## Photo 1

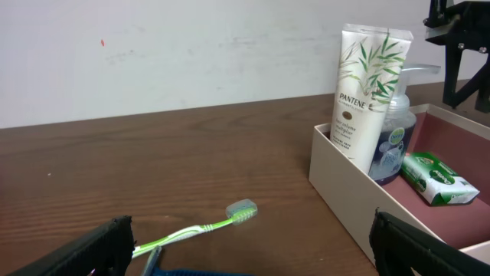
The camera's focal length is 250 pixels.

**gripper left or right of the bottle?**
Left

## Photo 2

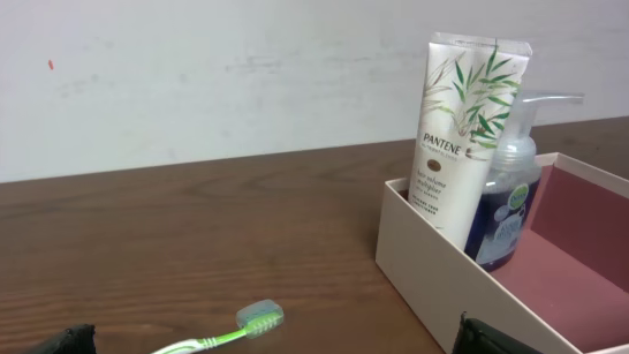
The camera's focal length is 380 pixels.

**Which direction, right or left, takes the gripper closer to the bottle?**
Right

